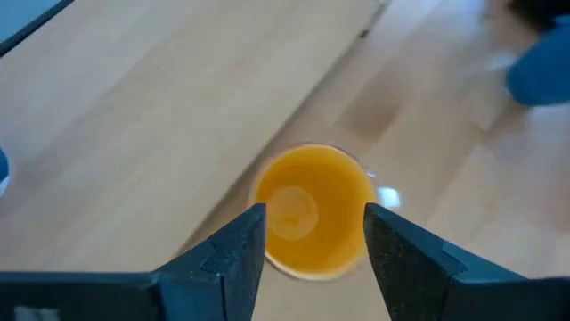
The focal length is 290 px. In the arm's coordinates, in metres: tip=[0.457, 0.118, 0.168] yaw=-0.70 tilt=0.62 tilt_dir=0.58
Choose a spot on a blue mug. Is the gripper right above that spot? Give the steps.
Blue mug: pixel (4, 173)
Where the gripper would land: (269, 224)
Offset right in the image ≈ -0.188 m
Offset up in the image ≈ 0.034 m
Image right, in the arm's axes = (cos(yaw), sin(yaw)) = (cos(-0.70), sin(-0.70)) = (0.765, -0.644)
Image up, in the arm's axes = (-sin(yaw), cos(yaw)) = (0.644, 0.765)
Move = offset right × image right + offset up × image up = -0.188 × (0.765, -0.644) + 0.034 × (0.644, 0.765) = (-0.122, 0.147) m
Target = tip + move = (0.457, 0.118) + (-0.122, 0.147) = (0.335, 0.265) m
Distance to move = √((-0.122)² + 0.147²) = 0.191 m
Lined up (within 0.02 m)? 0.191 ≥ 0.02, so no
